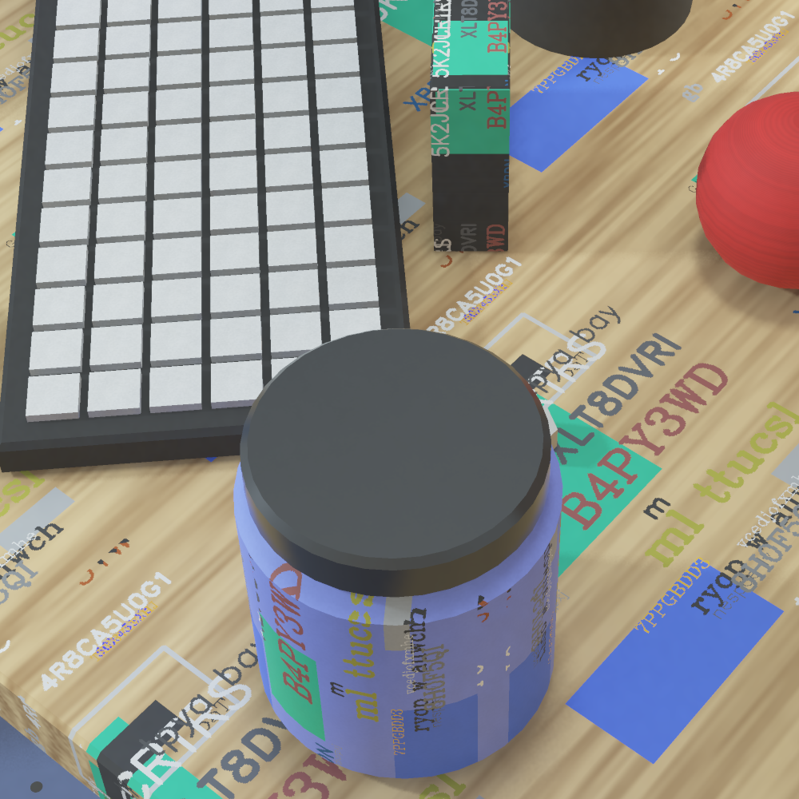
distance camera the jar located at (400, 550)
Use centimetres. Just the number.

45.3

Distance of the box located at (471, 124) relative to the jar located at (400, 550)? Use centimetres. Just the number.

20.2

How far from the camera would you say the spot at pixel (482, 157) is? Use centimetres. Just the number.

62.3

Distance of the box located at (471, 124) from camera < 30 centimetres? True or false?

false

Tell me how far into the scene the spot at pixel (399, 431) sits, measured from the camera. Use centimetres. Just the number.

47.6

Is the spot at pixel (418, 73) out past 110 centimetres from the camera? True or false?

false

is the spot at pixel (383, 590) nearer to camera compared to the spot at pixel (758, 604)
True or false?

true

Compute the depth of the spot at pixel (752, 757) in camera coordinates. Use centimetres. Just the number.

52.6

